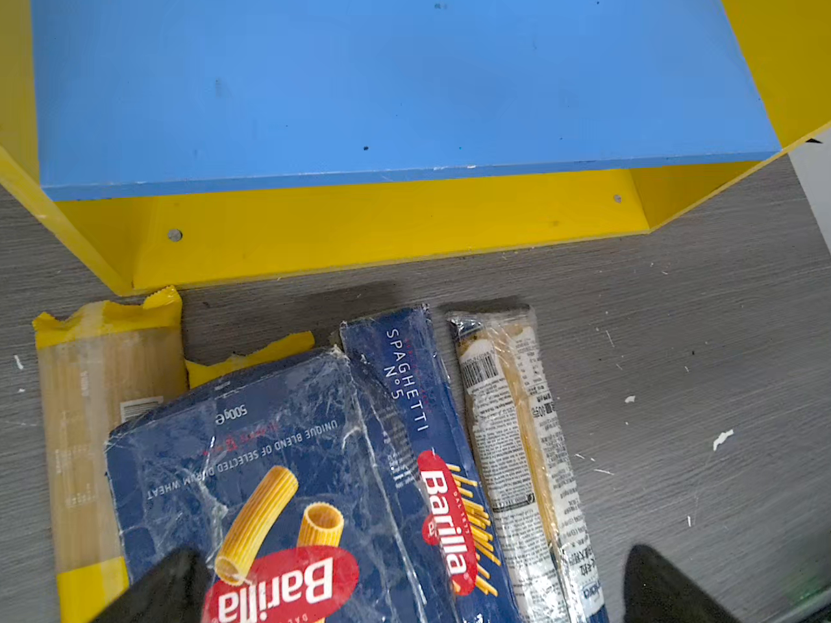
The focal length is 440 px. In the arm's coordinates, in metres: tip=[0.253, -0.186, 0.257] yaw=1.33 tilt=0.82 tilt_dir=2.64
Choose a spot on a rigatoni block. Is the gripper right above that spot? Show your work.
Rigatoni block: pixel (295, 525)
Spot straight below the gripper: (329, 519)
Gap right in the image ≈ -0.017 m
Gap up in the image ≈ -0.003 m
Image right, in the arm's axes = (cos(yaw), sin(yaw)) = (cos(1.33), sin(1.33)) = (0.238, 0.971)
Image up, in the arm's axes = (-sin(yaw), cos(yaw)) = (-0.971, 0.238)
Move = gap right × image right + gap up × image up = -0.017 × (0.238, 0.971) + (-0.003) × (-0.971, 0.238) = (-0.001, -0.017) m
New position = tip + move = (0.253, -0.186) + (-0.001, -0.017) = (0.252, -0.203) m
Length of the move = √((-0.001)² + (-0.017)²) = 0.017 m
Lined up (within 0.02 m)? 0.017 < 0.02, so yes
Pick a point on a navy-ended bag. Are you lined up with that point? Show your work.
Navy-ended bag: pixel (517, 466)
Spot straight below the gripper: (329, 519)
Gap right in the image ≈ 0.154 m
Gap up in the image ≈ 0.027 m
Image right, in the arm's axes = (cos(yaw), sin(yaw)) = (cos(1.33), sin(1.33)) = (0.238, 0.971)
Image up, in the arm's axes = (-sin(yaw), cos(yaw)) = (-0.971, 0.238)
Move = gap right × image right + gap up × image up = 0.154 × (0.238, 0.971) + 0.027 × (-0.971, 0.238) = (0.010, 0.156) m
New position = tip + move = (0.253, -0.186) + (0.010, 0.156) = (0.263, -0.030) m
Length of the move = √(0.010² + 0.156²) = 0.156 m
Lined up (within 0.02 m)? 0.156 ≥ 0.02, so no
